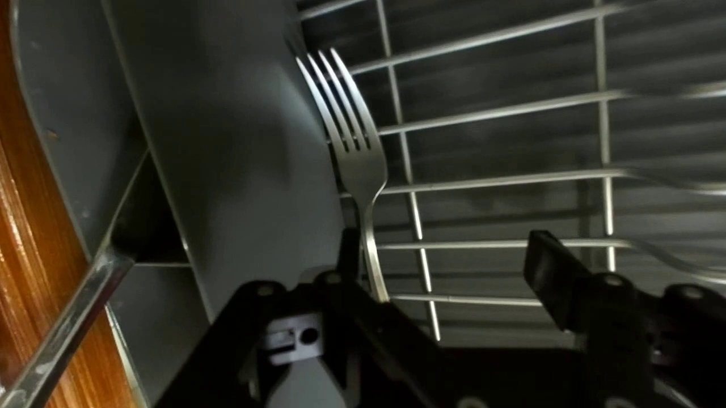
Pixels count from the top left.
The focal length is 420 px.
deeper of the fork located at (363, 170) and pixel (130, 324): The fork located at (363, 170)
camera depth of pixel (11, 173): 7.2 inches
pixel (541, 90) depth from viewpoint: 7.3 inches
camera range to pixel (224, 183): 5.9 inches
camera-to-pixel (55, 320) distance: 5.9 inches
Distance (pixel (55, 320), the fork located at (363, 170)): 5.6 inches
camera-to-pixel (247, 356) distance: 3.5 inches
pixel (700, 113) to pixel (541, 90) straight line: 2.4 inches
